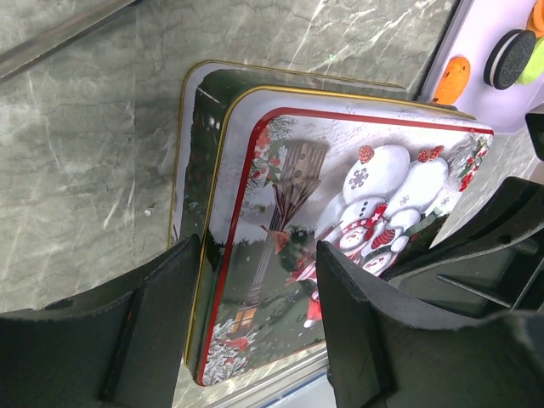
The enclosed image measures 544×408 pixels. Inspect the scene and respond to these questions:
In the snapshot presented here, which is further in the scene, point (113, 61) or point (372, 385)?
point (113, 61)

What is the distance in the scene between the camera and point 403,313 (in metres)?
0.070

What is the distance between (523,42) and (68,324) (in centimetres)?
35.0

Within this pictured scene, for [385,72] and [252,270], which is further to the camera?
[385,72]

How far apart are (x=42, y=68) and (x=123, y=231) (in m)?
0.085

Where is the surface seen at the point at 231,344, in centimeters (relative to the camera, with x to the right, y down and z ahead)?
(-2.1, 7.3, 17.6)

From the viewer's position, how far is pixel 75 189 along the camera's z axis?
0.495 ft

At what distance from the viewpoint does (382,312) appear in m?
0.069

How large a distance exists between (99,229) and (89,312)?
0.114 m

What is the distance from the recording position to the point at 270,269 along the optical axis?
0.156m

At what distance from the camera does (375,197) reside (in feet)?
0.550

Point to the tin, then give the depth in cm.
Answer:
[197,144], 14.1 cm

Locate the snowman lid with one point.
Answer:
(340, 195)

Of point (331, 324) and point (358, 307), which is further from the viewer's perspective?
point (331, 324)

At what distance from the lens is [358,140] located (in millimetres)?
138

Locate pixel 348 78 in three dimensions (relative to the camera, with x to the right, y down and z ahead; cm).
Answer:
(4.8, -7.9, 20.5)

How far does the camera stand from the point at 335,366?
0.355ft

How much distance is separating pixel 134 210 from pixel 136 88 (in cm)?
6.3

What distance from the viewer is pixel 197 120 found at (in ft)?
0.458
